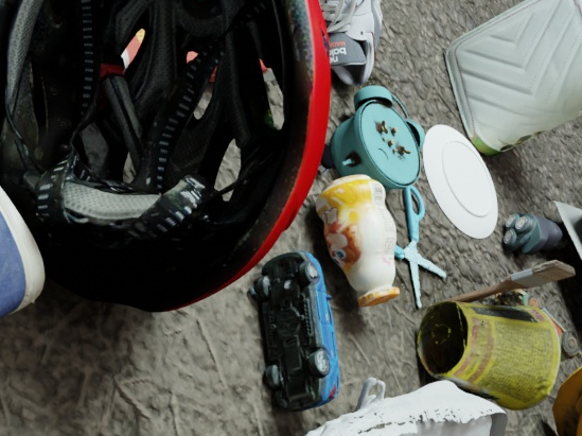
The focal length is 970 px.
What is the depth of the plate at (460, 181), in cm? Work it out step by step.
Edge pixels: (432, 126), (488, 237)
Actual size across the view: about 13.7 cm
Size in the image = sqrt((488 - 432)^2 + (237 - 126)^2) = 124 px
Distance from the camera = focal length * actual size / size in the image = 970 * 13.7 / 124 = 107.2 cm
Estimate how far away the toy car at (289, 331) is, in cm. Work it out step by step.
Edge pixels: (281, 254), (306, 410)
Actual size across the view: about 12.1 cm
Size in the image = sqrt((306 - 281)^2 + (410 - 254)^2) = 158 px
Distance from the camera = focal length * actual size / size in the image = 970 * 12.1 / 158 = 74.3 cm
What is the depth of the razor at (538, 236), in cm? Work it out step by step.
Edge pixels: (502, 234), (565, 233)
Actual size across the view: about 7.4 cm
Size in the image = sqrt((565 - 502)^2 + (234 - 233)^2) = 63 px
Distance from the camera = focal length * actual size / size in the image = 970 * 7.4 / 63 = 113.9 cm
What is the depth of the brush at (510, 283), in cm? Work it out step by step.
Edge pixels: (448, 299), (571, 266)
Actual size across the view: about 11.8 cm
Size in the image = sqrt((571 - 448)^2 + (299 - 266)^2) = 127 px
Distance from the camera = focal length * actual size / size in the image = 970 * 11.8 / 127 = 90.1 cm
